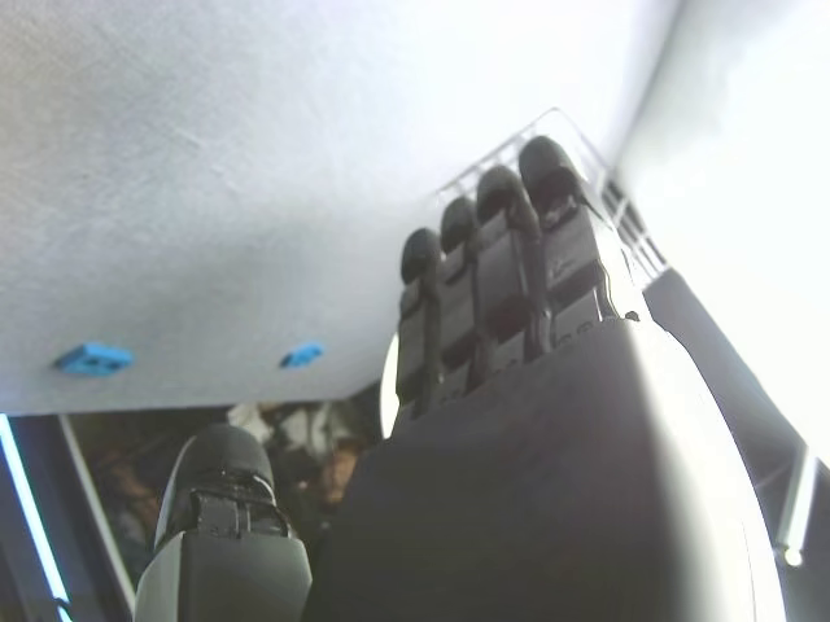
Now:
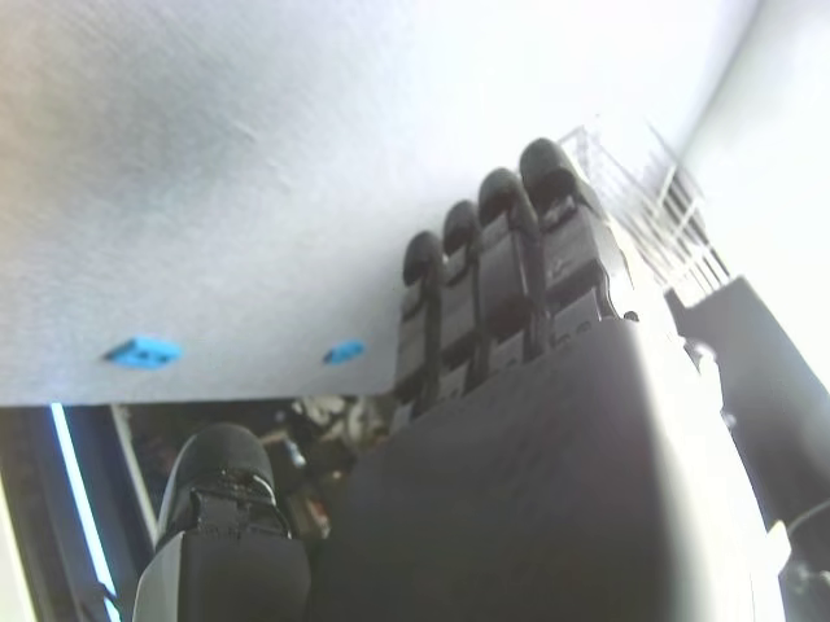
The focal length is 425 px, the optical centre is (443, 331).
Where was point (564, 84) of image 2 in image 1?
[500, 94]
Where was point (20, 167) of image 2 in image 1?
out of view
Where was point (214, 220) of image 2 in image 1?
[162, 225]
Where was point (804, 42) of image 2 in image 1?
[717, 55]
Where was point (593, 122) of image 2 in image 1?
[531, 129]
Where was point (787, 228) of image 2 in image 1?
[715, 226]
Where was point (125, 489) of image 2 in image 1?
[78, 504]
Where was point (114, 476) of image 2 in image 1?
[67, 491]
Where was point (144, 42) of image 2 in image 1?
[87, 56]
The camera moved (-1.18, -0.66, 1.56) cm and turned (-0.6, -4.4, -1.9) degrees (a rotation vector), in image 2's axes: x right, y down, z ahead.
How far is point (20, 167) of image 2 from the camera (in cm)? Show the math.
Same point in image 1: out of view, so can't triangulate
Depth ~ 15.9 cm
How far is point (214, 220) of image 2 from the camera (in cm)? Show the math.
Same point in image 1: (162, 225)
Lens distortion: small
With the camera's turn undone = (162, 225) rotated by (0.6, 4.4, 1.9) degrees = (210, 217)
Disparity in x = 210 - 214 = -4 px, too small to triangulate
Depth ~ 23.8 cm
